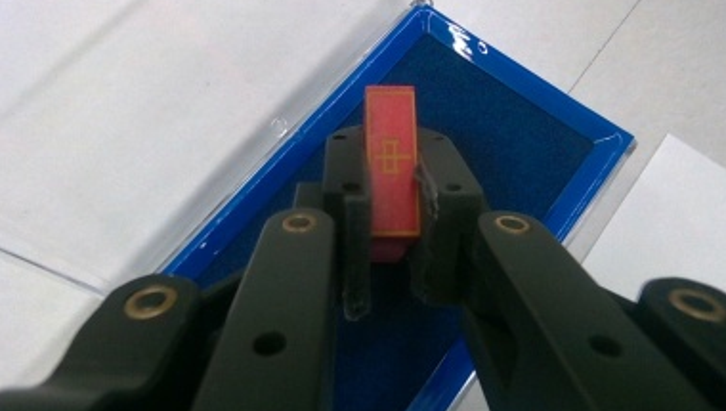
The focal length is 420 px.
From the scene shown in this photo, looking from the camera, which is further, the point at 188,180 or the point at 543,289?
the point at 188,180

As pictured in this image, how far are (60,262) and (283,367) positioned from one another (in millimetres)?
122

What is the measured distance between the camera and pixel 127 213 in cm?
13.7

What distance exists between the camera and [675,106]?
15.0 cm

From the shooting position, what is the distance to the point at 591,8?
0.162 m

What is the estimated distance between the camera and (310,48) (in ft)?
0.513

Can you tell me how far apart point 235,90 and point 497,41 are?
3.93 inches

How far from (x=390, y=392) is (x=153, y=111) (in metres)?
0.124

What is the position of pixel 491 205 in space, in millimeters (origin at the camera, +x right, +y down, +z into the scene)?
(38, 0, 123)

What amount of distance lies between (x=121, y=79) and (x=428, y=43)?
0.114 m

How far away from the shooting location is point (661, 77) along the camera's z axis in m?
0.153

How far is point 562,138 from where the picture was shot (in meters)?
0.130

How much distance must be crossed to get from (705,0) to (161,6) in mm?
215

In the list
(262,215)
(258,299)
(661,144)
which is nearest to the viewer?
(258,299)

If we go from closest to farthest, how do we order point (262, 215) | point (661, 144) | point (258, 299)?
point (258, 299), point (262, 215), point (661, 144)

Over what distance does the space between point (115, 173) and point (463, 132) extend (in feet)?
0.388

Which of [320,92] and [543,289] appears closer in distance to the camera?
[543,289]

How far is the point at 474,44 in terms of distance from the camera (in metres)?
0.139

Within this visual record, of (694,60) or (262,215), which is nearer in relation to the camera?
(262,215)

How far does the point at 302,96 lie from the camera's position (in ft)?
0.493

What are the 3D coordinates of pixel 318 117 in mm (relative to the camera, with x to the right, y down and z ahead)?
(-14, -27, 127)

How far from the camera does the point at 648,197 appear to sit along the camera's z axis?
13.9 cm

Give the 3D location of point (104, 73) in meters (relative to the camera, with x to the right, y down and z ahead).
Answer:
(-0.098, -0.050, 0.153)
